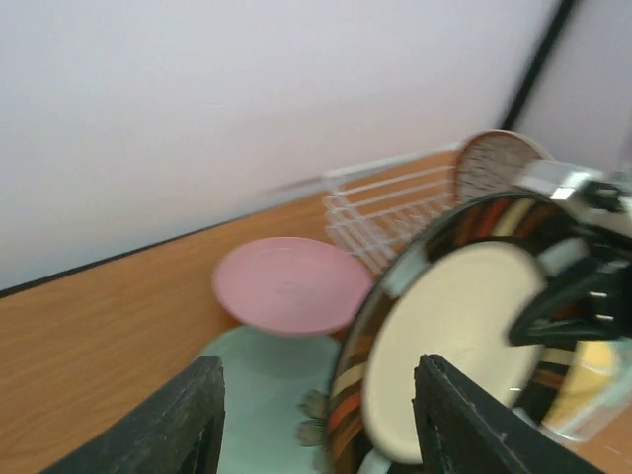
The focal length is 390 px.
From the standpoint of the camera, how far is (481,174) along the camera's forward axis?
553mm

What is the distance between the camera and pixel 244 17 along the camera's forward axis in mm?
448

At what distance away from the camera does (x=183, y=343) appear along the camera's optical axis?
45.9cm

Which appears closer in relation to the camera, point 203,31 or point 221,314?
point 203,31

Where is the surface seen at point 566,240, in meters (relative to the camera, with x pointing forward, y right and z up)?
(0.263, 0.174, -0.001)

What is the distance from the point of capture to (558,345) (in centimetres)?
29.1

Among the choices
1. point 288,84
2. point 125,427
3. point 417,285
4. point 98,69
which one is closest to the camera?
point 125,427

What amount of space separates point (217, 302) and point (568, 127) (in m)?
0.831

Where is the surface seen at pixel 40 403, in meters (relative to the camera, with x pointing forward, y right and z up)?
(0.391, -0.278, -0.169)

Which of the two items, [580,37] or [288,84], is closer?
[288,84]

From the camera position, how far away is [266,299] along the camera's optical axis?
0.495 metres

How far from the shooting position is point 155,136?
0.484 m

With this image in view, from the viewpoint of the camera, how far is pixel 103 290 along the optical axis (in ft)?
1.641

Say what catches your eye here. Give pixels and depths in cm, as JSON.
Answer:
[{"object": "white patterned plate", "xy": [494, 163], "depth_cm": 52.7}, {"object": "pink plate", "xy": [291, 286], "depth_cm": 51.9}, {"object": "dish rack", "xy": [380, 207], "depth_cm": 69.5}]

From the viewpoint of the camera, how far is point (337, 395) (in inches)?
7.87

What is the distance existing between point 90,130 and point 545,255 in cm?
46.9

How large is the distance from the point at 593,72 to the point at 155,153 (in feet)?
2.785

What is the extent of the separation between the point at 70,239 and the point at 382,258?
0.442m
